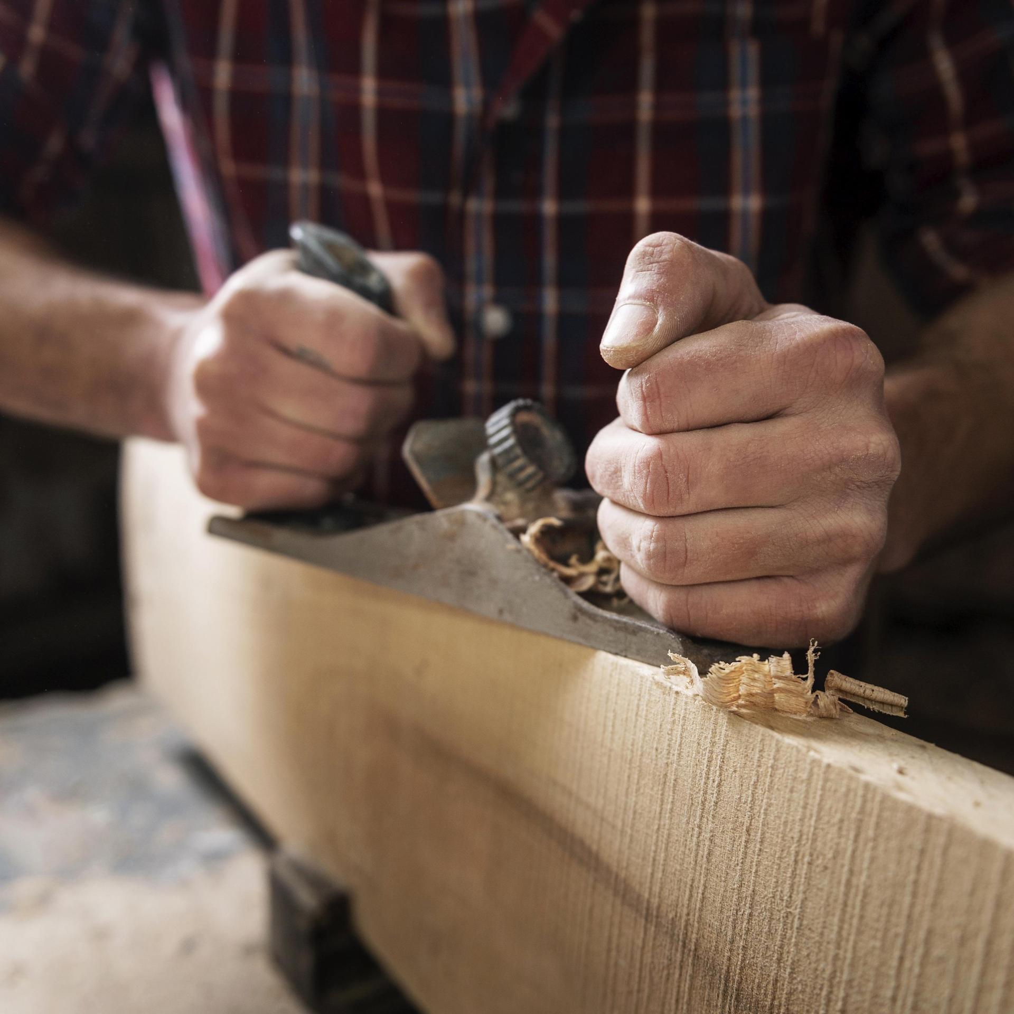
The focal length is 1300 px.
> What's the grasp width for the hand plane?
68 millimeters
> how long is the wood shaving located at (782,687) actually, not in the image
59 millimeters
